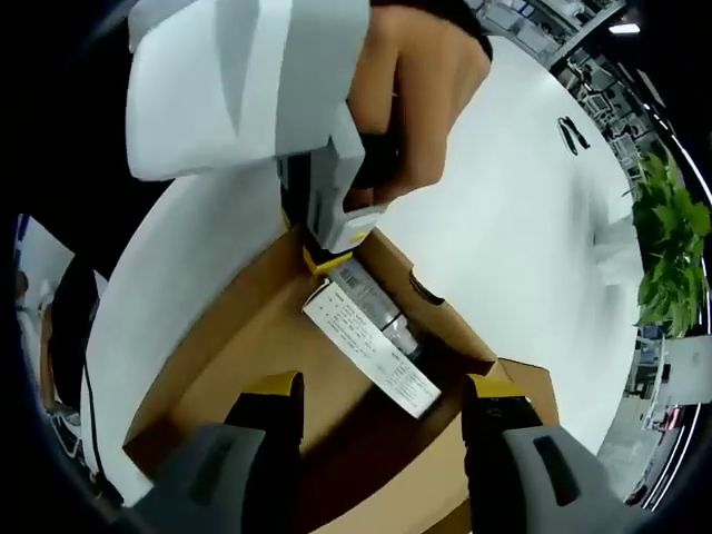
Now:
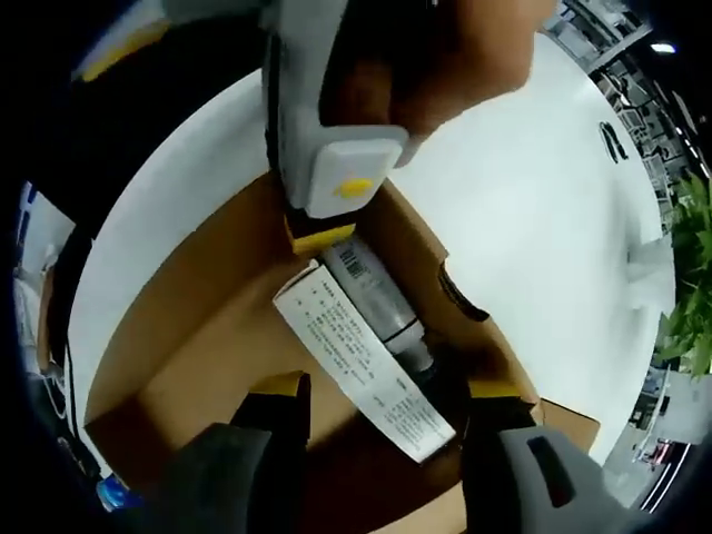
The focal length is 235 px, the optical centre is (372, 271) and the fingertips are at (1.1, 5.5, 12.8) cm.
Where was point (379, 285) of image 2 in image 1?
[371, 291]
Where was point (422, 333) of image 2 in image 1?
[406, 323]
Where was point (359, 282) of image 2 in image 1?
[357, 290]
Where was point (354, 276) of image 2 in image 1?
[352, 286]
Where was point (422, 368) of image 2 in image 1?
[410, 350]
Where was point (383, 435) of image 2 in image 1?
[387, 396]
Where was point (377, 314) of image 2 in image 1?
[372, 311]
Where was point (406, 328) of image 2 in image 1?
[394, 320]
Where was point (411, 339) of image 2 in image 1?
[398, 328]
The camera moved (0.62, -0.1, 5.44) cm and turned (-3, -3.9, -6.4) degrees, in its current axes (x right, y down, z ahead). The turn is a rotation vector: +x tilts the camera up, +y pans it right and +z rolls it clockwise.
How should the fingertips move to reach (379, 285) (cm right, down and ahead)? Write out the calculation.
Same point in image 1: (371, 291)
Lens distortion: small
With the camera's turn undone = (371, 291) rotated by (3, 3.9, 6.4) degrees = (385, 279)
Disparity in x = 385 - 379 = 6 px, too small to triangulate
Depth by eye: about 13.6 cm
Right of the camera = (x - centre x) * depth / focal length = (379 - 372) * 13.6 / 235 = 0.4 cm
Down from the camera = (y - centre y) * depth / focal length = (285 - 271) * 13.6 / 235 = 0.8 cm
Offset = (right, down, depth) - fingertips = (0.4, 0.8, 13.6) - (1.1, 5.5, 12.8) = (-0.7, -4.7, 0.8) cm
Between the fingers? no
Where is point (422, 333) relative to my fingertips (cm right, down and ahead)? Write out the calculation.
Same point in image 1: (406, 323)
Lens distortion: small
With the camera's turn undone = (406, 323) rotated by (3, 3.9, 6.4) degrees = (417, 315)
Disparity in y = 315 - 333 = -18 px
Pixels from centre = 315 - 271 = 44 px
Depth = (focal length * move down - pixels from centre * move ahead) / disparity = (235 * (-0.1) - 44 * 5.44) / (-18) = (-23.5 - 239.36) / (-18) = -262.86 / (-18) = 14.6 cm
Right of the camera: about 3.2 cm
Down from the camera: about 4.0 cm
Offset = (right, down, depth) - fingertips = (3.2, 4.0, 14.6) - (1.1, 5.5, 12.8) = (2.1, -1.5, 1.8) cm
Between the fingers? no
